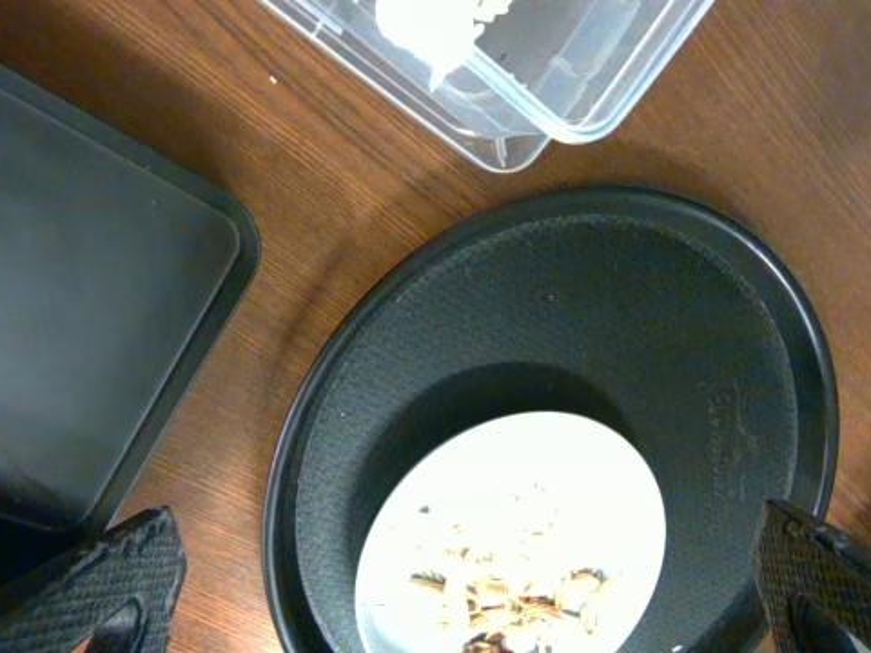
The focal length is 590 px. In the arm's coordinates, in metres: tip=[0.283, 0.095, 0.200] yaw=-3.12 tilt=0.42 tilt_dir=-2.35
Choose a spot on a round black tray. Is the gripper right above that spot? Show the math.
Round black tray: at (599, 305)
Going straight down, the gripper lands at: (342, 329)
Offset right in the image ≈ 0.145 m
Offset up in the image ≈ 0.006 m
Image right, in the arm's axes = (cos(yaw), sin(yaw)) = (cos(-3.12), sin(-3.12)) = (-1.000, -0.022)
Image up, in the arm's axes = (-sin(yaw), cos(yaw)) = (0.022, -1.000)
Move = offset right × image right + offset up × image up = 0.145 × (-1.000, -0.022) + 0.006 × (0.022, -1.000) = (-0.145, -0.009) m
Target = tip + move = (0.283, 0.095) + (-0.145, -0.009) = (0.138, 0.086) m
Distance to move = √((-0.145)² + (-0.009)²) = 0.145 m
Lined up (within 0.02 m)? 0.145 ≥ 0.02, so no
